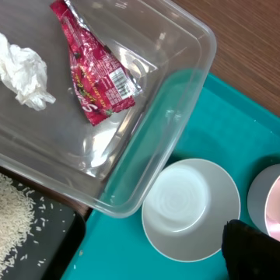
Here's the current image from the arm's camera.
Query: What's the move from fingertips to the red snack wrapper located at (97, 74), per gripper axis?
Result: Left 0.7 centimeters, then up 1.5 centimeters, then forward 21.3 centimeters
